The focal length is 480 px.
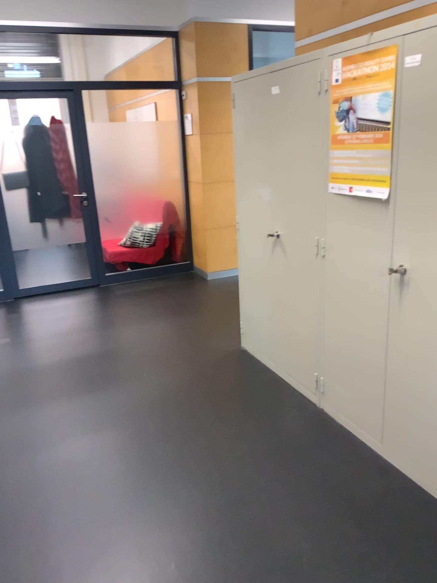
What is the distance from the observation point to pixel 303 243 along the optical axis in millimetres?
2670

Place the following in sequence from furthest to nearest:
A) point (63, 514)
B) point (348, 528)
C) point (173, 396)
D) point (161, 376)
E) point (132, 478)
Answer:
point (161, 376) > point (173, 396) > point (132, 478) > point (63, 514) > point (348, 528)

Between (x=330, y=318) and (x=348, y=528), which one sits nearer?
(x=348, y=528)

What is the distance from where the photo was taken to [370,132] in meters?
2.04

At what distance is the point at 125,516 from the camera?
203cm

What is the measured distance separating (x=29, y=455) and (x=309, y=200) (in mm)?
1973

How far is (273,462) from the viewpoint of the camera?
2326 millimetres

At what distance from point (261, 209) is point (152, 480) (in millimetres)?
1694

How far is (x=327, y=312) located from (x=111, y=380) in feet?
5.08

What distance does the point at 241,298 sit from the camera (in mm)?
3432

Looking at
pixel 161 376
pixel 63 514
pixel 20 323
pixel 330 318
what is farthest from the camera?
pixel 20 323

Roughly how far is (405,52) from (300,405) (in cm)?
189

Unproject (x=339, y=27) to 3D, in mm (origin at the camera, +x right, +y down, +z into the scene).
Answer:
(721, -1527, 2834)

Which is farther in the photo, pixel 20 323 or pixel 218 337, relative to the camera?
pixel 20 323

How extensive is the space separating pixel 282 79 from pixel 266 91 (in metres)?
0.17

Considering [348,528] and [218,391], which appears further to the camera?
[218,391]

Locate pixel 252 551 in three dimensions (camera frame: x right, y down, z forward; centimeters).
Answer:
(13, 102, 184)

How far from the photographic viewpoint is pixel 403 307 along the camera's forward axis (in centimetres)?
206

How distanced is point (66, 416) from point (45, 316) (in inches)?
75.8

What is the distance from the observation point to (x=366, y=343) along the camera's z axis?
7.55 feet

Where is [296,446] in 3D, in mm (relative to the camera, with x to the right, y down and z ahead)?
(399, 821, 2436)

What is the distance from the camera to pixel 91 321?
4.33 meters

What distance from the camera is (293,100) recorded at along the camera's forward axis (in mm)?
2508
